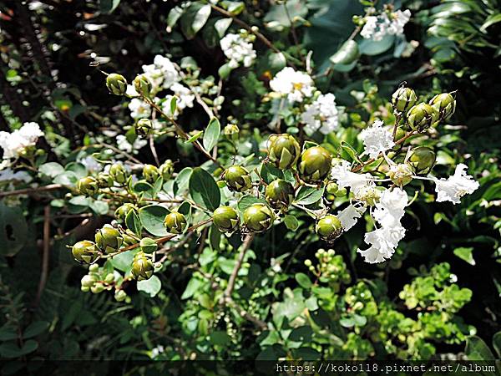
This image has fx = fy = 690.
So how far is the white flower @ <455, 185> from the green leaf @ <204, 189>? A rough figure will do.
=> I get 9 centimetres.
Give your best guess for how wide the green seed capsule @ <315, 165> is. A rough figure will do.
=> Best guess: 1 centimetre.
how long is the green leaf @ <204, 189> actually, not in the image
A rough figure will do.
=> Around 2 centimetres, longest side.
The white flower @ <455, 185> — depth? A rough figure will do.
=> Roughly 24 centimetres.
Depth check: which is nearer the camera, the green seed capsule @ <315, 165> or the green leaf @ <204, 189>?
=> It's the green seed capsule.
